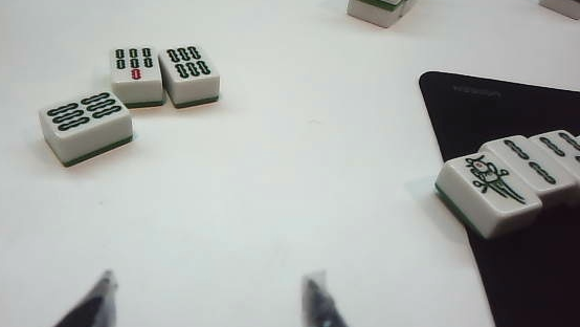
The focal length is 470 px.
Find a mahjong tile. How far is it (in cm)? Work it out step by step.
Position in the image: (85, 126)
Endpoints: (46, 141), (125, 109)
Apparent size = √((125 - 46)² + (141 - 109)²) = 85 px
Real size ≈ 4.7 cm
Distance from the camera = focal length × real size / apparent size = 470 × 4.7 / 85 = 26.0 cm
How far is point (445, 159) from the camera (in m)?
0.304
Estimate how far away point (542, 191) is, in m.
0.257
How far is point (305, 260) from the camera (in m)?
0.237
